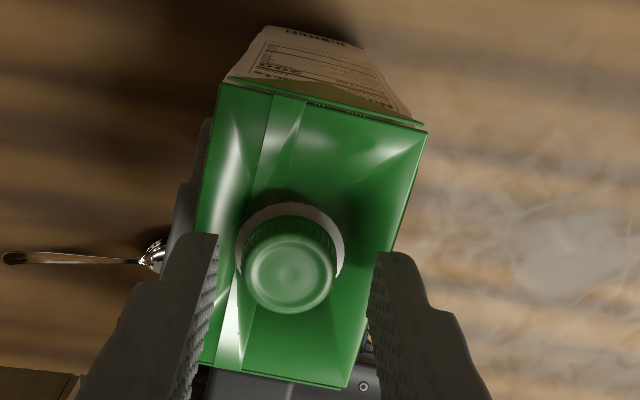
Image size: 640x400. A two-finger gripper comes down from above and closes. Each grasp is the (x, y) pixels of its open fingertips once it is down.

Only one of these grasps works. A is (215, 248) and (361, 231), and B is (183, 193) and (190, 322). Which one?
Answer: A

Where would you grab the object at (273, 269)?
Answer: [[204, 251], [372, 257]]

